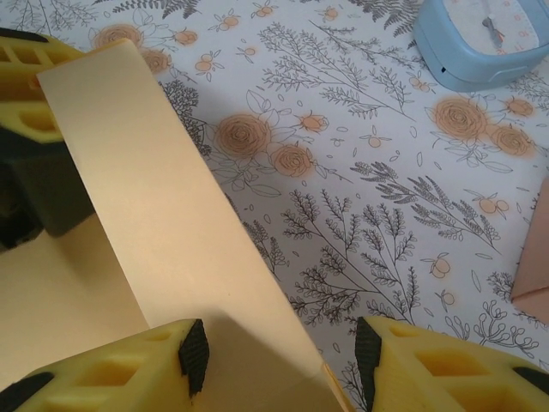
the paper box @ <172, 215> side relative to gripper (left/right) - Left.
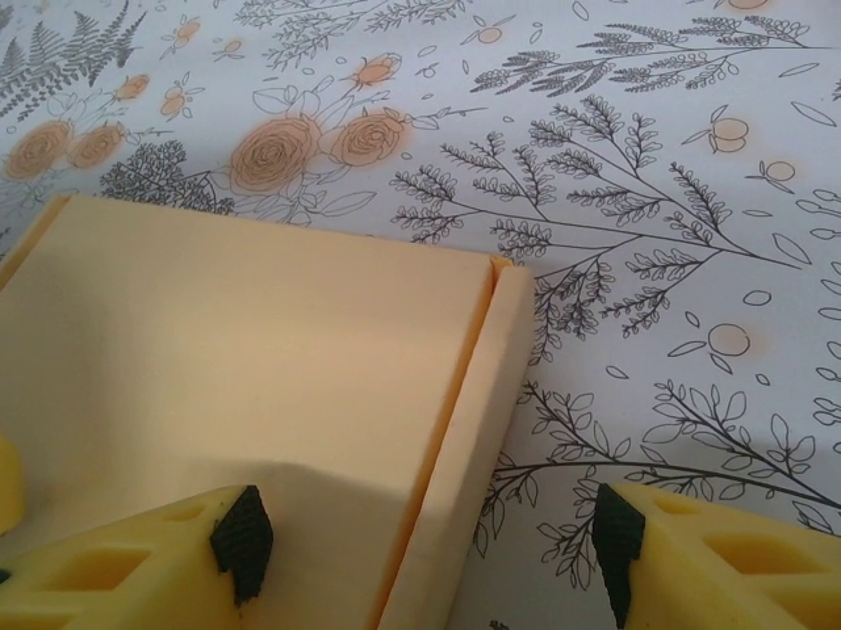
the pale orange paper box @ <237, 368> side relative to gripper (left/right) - Left.
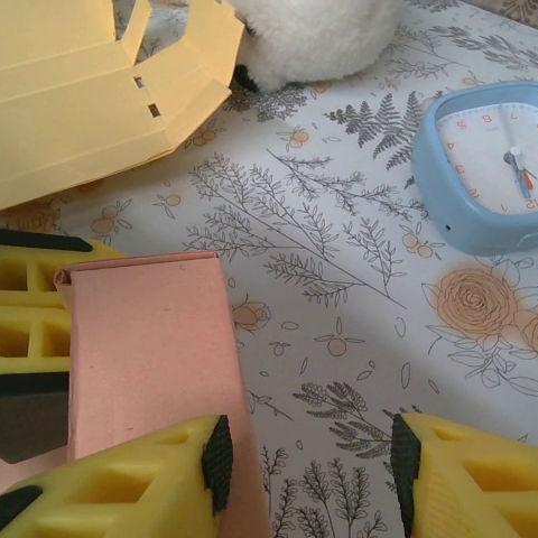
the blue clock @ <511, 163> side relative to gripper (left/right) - Right.
